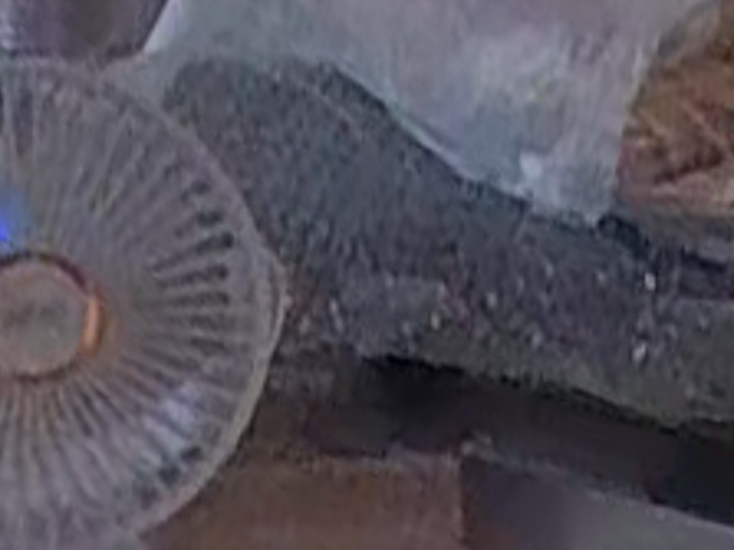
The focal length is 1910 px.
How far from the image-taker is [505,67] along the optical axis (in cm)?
70.5

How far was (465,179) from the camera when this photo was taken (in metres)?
0.71

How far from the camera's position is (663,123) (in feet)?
2.15

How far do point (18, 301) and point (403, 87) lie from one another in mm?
229

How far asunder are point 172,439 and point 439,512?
12.0 centimetres

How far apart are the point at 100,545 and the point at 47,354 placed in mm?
76

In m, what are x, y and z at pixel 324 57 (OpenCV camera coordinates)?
(-0.017, -0.089, 0.795)

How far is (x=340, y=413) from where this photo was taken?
71.3cm

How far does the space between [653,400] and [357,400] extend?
0.361 ft

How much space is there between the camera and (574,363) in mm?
692

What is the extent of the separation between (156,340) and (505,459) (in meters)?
0.14

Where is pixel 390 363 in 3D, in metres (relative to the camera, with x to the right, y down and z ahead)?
(0.009, 0.033, 0.711)

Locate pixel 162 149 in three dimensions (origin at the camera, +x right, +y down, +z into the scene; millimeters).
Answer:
(-62, -38, 595)

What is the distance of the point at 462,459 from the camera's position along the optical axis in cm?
69.0

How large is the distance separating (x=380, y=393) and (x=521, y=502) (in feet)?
0.25

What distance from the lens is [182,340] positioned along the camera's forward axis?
59.8cm

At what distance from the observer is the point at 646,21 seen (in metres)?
0.66

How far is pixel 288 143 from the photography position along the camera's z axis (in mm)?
759
